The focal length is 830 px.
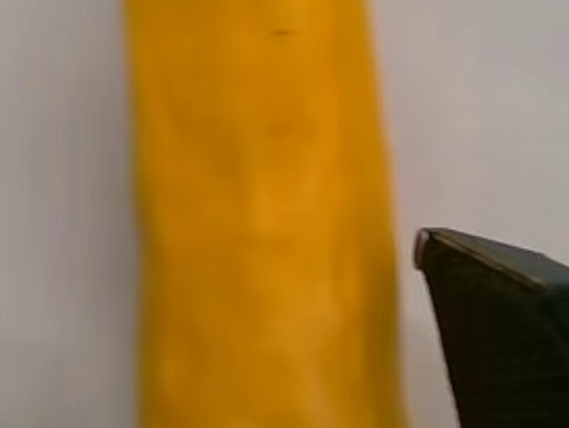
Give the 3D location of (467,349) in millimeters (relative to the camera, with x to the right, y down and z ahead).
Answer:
(20, 15, 93)

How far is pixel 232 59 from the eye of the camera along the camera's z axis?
0.092m

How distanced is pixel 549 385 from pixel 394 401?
24 mm

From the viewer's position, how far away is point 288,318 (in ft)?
0.283

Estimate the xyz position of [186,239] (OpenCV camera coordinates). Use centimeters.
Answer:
(-1.1, 0.3, 9.0)

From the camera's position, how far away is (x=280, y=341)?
86 mm

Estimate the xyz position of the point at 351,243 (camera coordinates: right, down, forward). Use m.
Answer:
(0.007, 0.003, 0.091)

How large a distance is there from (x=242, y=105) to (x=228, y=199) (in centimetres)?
1.1

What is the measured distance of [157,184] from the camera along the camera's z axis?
93 mm

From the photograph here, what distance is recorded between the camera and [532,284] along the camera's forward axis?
0.258 feet

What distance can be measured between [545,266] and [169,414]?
41 mm

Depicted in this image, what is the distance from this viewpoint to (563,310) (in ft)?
0.246

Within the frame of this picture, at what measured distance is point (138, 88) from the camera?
0.096m

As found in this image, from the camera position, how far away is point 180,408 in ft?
0.285

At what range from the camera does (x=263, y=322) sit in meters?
0.086
